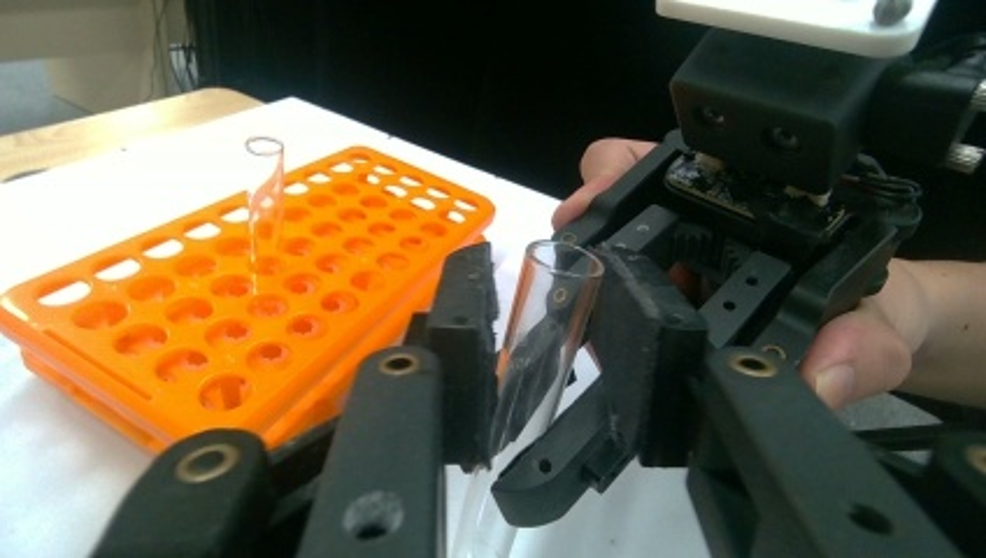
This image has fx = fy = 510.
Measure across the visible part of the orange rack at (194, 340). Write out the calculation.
Physical size ≈ 22.8 cm
Edge pixels: (72, 396), (486, 224)
Size in the image = √((486 - 72)² + (396 - 224)²) = 448 px
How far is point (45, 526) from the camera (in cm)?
18.5
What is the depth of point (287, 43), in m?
1.288
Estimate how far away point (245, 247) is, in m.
0.263
